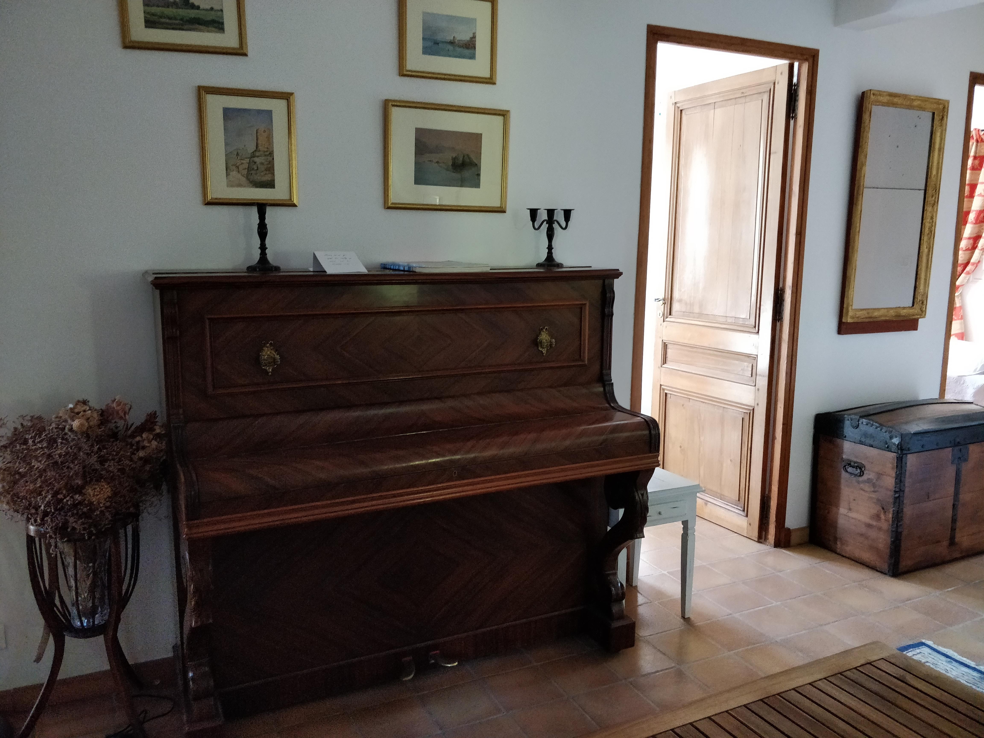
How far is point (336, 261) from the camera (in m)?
2.061
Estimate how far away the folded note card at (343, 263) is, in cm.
209.5
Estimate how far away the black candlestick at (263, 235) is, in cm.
205.5
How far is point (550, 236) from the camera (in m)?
2.278
